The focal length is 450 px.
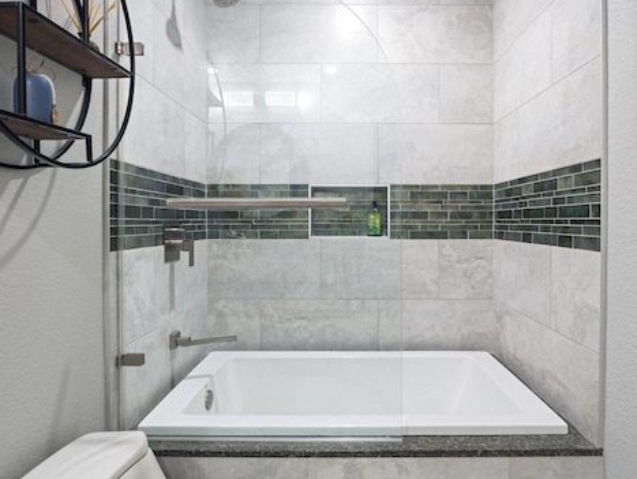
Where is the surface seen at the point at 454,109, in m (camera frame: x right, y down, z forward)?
(0.76, -0.72, 2.46)

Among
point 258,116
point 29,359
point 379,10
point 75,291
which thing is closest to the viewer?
point 29,359

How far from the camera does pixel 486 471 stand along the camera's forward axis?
145cm

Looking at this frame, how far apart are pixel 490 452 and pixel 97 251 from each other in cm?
141

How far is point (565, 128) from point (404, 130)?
0.97 m

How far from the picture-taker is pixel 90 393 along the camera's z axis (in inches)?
58.1

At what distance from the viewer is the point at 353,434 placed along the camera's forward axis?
153cm

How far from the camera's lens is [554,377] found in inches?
69.4

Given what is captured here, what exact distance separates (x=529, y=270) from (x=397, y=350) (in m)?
0.77

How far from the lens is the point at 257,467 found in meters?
1.50

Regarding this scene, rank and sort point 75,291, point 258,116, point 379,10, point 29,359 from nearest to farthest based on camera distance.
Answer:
point 29,359 → point 75,291 → point 258,116 → point 379,10

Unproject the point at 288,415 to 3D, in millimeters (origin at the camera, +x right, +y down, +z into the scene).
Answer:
(-103, 617, 1631)

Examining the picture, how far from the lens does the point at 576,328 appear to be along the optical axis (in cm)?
159

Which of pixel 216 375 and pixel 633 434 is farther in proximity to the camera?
pixel 216 375

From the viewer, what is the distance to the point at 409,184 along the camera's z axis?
8.15 feet

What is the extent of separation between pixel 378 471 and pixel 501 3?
2.29 m

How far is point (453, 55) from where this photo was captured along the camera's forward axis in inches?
96.2

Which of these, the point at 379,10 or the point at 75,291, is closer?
the point at 75,291

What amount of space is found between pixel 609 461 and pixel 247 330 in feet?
4.11

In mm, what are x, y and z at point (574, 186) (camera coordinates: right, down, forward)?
(912, -190, 1571)

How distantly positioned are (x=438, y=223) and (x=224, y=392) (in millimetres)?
1437

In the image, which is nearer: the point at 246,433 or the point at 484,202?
the point at 246,433

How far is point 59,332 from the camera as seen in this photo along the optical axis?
4.28ft
